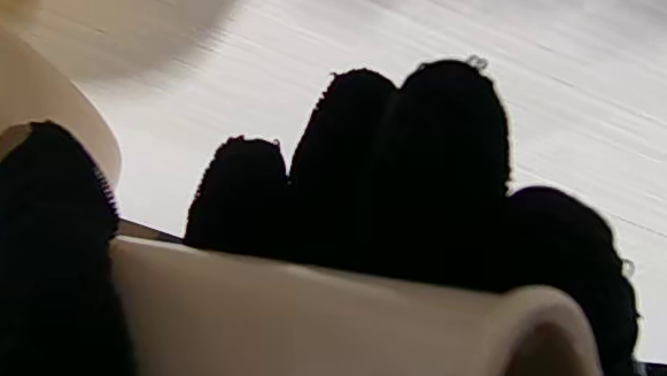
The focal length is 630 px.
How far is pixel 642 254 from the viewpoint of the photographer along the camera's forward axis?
300 millimetres

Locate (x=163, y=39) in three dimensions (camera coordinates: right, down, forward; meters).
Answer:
(-0.059, -0.052, 0.214)

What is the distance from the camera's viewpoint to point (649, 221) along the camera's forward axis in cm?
25.7

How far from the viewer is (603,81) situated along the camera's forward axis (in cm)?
16.5

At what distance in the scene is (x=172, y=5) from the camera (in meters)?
0.189

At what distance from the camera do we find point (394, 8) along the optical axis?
15.9cm

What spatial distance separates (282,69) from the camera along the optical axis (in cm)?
21.1

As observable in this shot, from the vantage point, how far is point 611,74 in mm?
162

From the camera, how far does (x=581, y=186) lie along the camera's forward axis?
240 mm

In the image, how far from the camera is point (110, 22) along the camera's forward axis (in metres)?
0.211

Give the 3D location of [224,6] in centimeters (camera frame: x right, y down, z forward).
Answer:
(-3.2, -5.3, 18.1)

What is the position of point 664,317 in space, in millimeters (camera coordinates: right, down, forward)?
(217, 85, 423)
